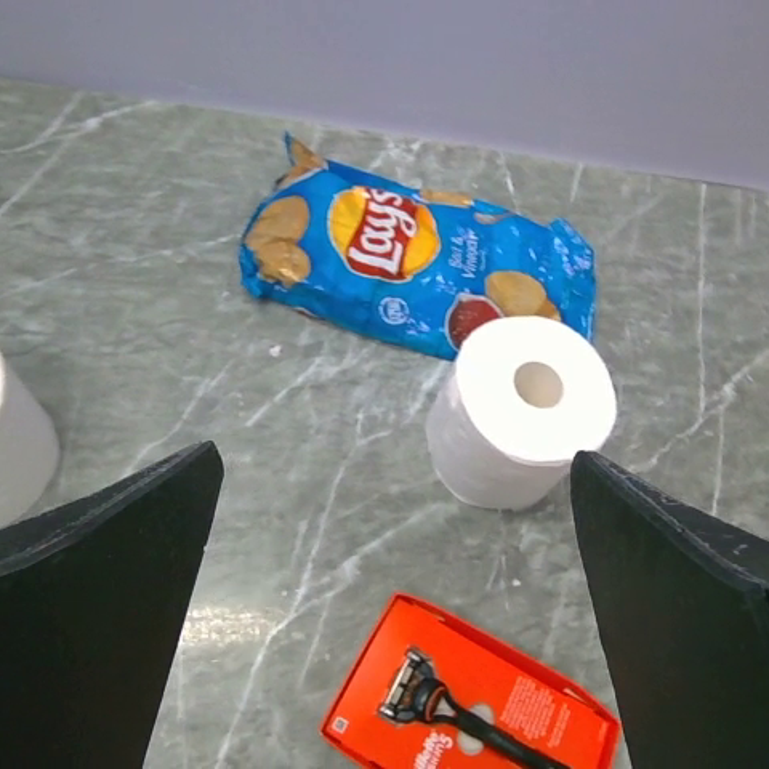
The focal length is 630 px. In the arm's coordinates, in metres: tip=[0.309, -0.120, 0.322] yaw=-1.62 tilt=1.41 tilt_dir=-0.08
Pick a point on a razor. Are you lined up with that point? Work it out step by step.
Razor: at (417, 697)
Where the gripper would land, going straight down: (305, 646)
Error right in the image: about 0.072 m
Error up in the image: about -0.030 m
Image right, in the arm's axes = (cos(yaw), sin(yaw)) = (cos(-1.62), sin(-1.62)) = (-0.049, -0.999)
Image up, in the arm's axes = (-sin(yaw), cos(yaw)) = (0.999, -0.049)
Move = error right * image right + error up * image up = 0.072 * (-0.049, -0.999) + (-0.030) * (0.999, -0.049) = (-0.033, -0.070) m
Target = tip + move = (0.309, -0.120) + (-0.033, -0.070) = (0.276, -0.190) m
Distance to move = sqrt((-0.033)^2 + (-0.070)^2) = 0.077 m
Lined up (within 0.02 m)? 0.077 >= 0.02, so no
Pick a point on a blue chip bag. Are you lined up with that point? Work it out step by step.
Blue chip bag: at (396, 263)
Where the gripper would land, going straight down: (305, 646)
Error right in the image: about 0.040 m
Error up in the image: about 0.291 m
Image right, in the arm's axes = (cos(yaw), sin(yaw)) = (cos(-1.62), sin(-1.62)) = (-0.049, -0.999)
Image up, in the arm's axes = (-sin(yaw), cos(yaw)) = (0.999, -0.049)
Move = error right * image right + error up * image up = 0.040 * (-0.049, -0.999) + 0.291 * (0.999, -0.049) = (0.289, -0.054) m
Target = tip + move = (0.309, -0.120) + (0.289, -0.054) = (0.598, -0.174) m
Distance to move = sqrt(0.289^2 + (-0.054)^2) = 0.294 m
Lined up (within 0.02 m)? 0.294 >= 0.02, so no
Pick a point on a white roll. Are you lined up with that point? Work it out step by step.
White roll: at (524, 401)
Where the gripper would land, going straight down: (305, 646)
Error right in the image: about 0.128 m
Error up in the image: about 0.152 m
Image right, in the arm's axes = (cos(yaw), sin(yaw)) = (cos(-1.62), sin(-1.62)) = (-0.049, -0.999)
Image up, in the arm's axes = (-sin(yaw), cos(yaw)) = (0.999, -0.049)
Move = error right * image right + error up * image up = 0.128 * (-0.049, -0.999) + 0.152 * (0.999, -0.049) = (0.146, -0.135) m
Target = tip + move = (0.309, -0.120) + (0.146, -0.135) = (0.455, -0.255) m
Distance to move = sqrt(0.146^2 + (-0.135)^2) = 0.199 m
Lined up (within 0.02 m)? 0.199 >= 0.02, so no
